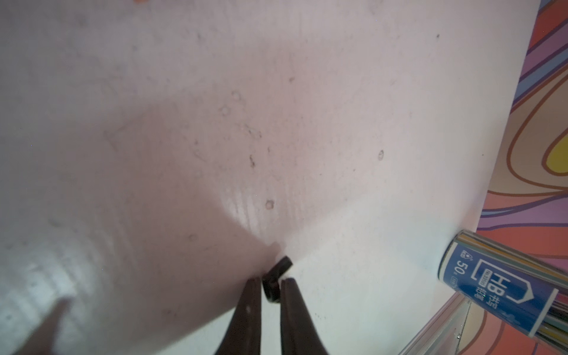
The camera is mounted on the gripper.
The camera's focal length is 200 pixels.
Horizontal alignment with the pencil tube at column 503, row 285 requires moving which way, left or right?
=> right
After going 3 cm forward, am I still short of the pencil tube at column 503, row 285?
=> yes
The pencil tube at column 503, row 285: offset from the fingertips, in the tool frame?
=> right 21.6 cm, down 8.1 cm and forward 6.4 cm
